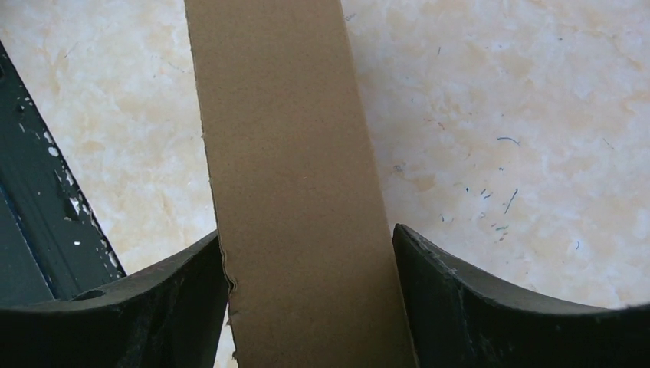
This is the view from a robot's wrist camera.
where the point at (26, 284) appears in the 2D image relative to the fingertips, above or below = below
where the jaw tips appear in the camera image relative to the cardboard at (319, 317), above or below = above
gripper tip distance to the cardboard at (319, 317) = 4.2 cm
